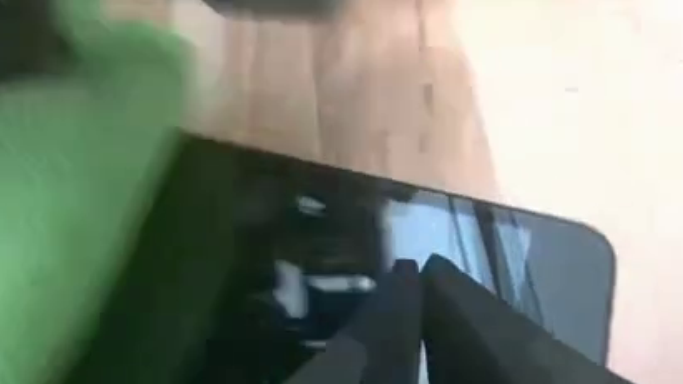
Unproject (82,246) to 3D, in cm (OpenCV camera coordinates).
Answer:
(-5.4, 1.2, 11.6)

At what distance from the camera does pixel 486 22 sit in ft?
0.48

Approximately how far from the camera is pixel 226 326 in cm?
11.4

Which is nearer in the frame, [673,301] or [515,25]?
[673,301]

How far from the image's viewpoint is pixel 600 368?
6.2 centimetres

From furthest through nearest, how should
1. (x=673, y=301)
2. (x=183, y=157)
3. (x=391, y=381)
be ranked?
(x=183, y=157)
(x=673, y=301)
(x=391, y=381)

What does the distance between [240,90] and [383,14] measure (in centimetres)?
4.6

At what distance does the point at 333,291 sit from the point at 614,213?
6.5 cm

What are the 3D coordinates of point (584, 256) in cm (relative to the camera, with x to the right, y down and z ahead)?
(5.2, 1.4, 11.3)

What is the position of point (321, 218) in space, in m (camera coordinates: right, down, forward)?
(-0.004, 0.006, 0.124)

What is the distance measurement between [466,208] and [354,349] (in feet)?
0.20

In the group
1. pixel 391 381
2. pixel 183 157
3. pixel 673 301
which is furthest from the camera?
pixel 183 157

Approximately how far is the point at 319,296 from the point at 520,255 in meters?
0.04

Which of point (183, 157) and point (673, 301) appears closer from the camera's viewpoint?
point (673, 301)

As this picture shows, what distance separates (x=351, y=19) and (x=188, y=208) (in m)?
0.07

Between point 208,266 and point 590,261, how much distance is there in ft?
0.27

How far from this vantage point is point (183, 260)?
12.1 centimetres

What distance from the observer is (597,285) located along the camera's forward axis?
110 mm

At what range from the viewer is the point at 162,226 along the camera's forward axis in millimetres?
125

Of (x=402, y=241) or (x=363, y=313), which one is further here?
(x=402, y=241)

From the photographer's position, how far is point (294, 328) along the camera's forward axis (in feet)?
0.37

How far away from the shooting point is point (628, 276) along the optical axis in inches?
4.33

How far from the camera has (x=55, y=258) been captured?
0.11 m
